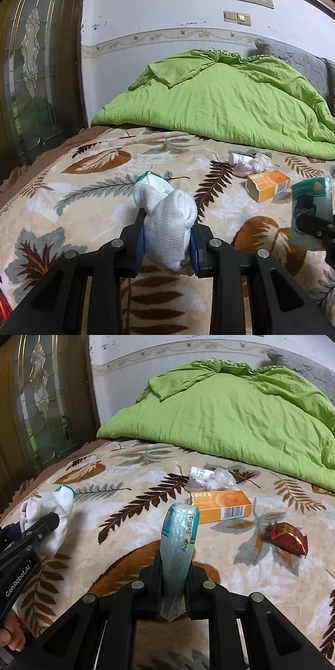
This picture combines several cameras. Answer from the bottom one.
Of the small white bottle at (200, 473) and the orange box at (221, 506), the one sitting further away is the small white bottle.
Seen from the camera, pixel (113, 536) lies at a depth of 0.219m.
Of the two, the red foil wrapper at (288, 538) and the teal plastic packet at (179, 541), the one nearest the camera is the teal plastic packet.
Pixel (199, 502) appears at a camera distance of 0.244m.
